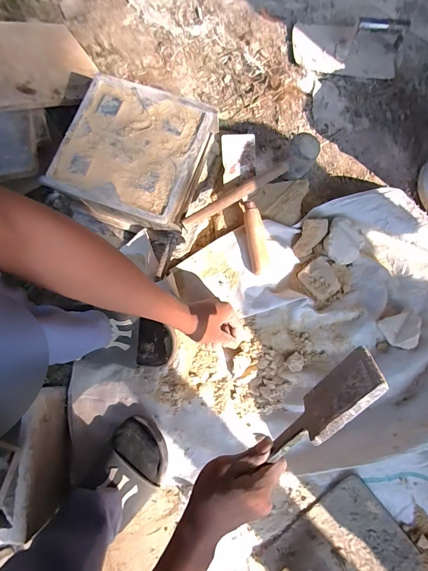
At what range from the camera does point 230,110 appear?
67.4cm

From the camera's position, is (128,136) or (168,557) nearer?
(168,557)

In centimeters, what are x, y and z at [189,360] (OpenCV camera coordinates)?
(-4.6, 14.2, 57.2)

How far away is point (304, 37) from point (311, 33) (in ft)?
0.103

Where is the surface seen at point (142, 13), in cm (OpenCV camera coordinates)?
(-17.6, -66.8, 74.2)

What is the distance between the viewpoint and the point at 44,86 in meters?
0.620

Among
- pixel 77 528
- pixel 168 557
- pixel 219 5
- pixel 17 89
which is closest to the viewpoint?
pixel 168 557

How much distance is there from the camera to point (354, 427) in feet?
1.684

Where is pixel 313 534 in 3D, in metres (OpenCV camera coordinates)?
(0.164, 0.409, 0.497)

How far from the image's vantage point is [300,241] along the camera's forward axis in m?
0.590

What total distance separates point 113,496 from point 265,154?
674 mm

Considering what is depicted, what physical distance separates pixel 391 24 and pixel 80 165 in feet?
2.255

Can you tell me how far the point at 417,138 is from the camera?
643mm

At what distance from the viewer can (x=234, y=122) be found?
66.8 centimetres

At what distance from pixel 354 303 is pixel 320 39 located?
615 millimetres

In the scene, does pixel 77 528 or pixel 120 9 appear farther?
pixel 120 9

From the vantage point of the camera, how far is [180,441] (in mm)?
528

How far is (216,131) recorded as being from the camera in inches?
22.44

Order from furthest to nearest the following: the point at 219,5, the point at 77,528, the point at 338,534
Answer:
the point at 219,5 > the point at 338,534 > the point at 77,528

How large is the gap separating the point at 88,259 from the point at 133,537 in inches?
19.85

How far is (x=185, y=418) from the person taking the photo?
54.3cm

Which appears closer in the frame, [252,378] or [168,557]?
[168,557]

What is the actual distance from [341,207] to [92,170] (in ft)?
1.498
